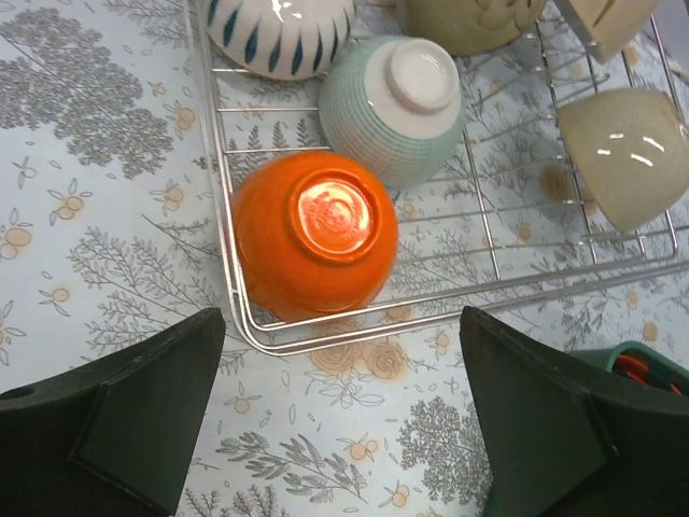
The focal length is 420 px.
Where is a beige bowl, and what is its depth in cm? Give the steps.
Position in the image: (626, 135)
Edge pixels: (600, 93), (667, 208)
Size in pixels = sqrt((667 - 600)^2 + (208 - 93)^2) = 133 px
Physical size ≈ 9.6 cm
Distance = focal length * physical size / size in pixels = 420 * 9.6 / 133 = 30.3 cm
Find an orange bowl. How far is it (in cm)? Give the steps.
Position in the image: (314, 220)
Edge pixels: (300, 153), (333, 312)
Size in pixels = sqrt((333 - 300)^2 + (312 - 153)^2) = 162 px
Physical size ≈ 9.6 cm
Distance = focal length * physical size / size in pixels = 420 * 9.6 / 162 = 24.9 cm
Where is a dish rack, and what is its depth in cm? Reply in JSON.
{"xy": [479, 245], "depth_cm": 36.3}
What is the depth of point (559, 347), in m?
0.37
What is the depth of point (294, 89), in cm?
33.0
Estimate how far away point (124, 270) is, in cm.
27.0
